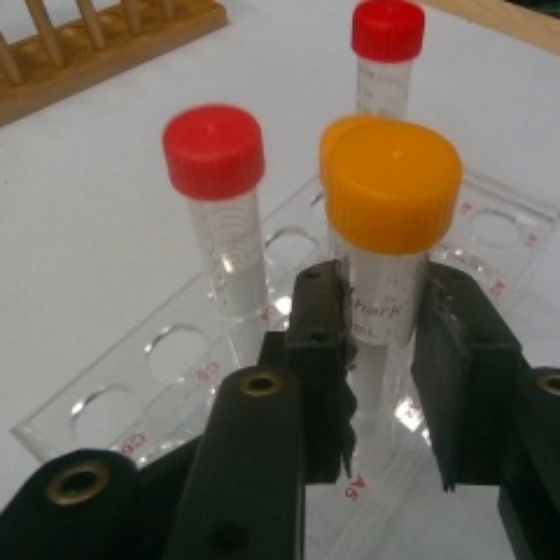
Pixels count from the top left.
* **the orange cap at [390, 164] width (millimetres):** 17
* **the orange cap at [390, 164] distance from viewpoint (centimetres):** 6
